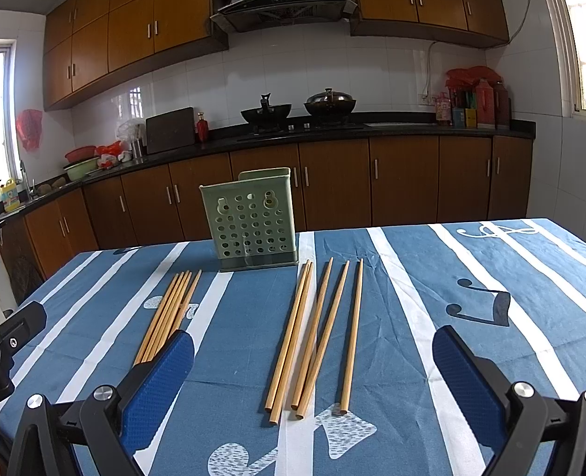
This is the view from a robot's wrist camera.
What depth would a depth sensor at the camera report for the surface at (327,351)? Along the camera's viewing axis, the surface at (327,351) is 11.0 inches out.
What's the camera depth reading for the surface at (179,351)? The estimated depth of the surface at (179,351) from the camera is 4.0 inches.
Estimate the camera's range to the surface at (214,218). Looking through the camera, the surface at (214,218) is about 16.8 inches away.
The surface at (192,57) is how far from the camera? Seen from the camera, the surface at (192,57) lies at a depth of 69.9 inches.
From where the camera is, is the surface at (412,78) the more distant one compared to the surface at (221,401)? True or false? true
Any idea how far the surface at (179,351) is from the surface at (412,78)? The direct distance between the surface at (179,351) and the surface at (412,78) works out to 90.3 inches.
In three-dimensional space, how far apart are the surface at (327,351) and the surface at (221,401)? The distance from the surface at (327,351) to the surface at (221,401) is 4.7 inches.
